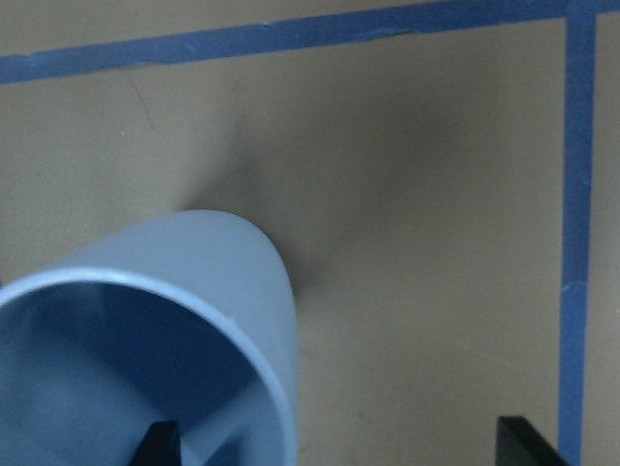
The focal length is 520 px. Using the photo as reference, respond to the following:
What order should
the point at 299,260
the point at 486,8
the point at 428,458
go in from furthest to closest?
the point at 428,458 → the point at 299,260 → the point at 486,8

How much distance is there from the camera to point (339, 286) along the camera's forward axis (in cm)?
20.5

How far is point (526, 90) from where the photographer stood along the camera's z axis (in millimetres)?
182

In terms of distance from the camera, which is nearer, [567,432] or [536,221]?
[536,221]

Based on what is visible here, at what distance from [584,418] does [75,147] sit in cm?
23.0

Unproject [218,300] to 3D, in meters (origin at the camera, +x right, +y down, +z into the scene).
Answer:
(-0.018, 0.013, 0.102)

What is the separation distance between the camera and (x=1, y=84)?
19.1 centimetres

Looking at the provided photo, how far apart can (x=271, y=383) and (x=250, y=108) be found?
0.116 meters

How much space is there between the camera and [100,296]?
0.541 ft

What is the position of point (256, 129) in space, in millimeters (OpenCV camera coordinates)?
(-19, -38, 190)

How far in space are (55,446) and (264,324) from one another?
0.226ft

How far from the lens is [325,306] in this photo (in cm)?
20.7

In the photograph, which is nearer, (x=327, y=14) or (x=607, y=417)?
(x=327, y=14)

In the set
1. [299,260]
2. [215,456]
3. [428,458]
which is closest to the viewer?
[215,456]

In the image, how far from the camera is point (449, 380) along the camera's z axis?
0.700ft

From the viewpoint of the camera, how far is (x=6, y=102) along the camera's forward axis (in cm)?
19.2

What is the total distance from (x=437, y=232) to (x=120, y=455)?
130 mm

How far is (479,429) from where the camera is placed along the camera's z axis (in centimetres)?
21.9

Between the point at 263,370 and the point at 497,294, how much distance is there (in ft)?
0.429

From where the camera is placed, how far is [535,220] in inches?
7.63

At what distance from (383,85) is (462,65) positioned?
27 mm

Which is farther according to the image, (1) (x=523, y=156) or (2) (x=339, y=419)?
(2) (x=339, y=419)

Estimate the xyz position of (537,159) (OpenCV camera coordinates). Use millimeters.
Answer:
(81, -26, 188)
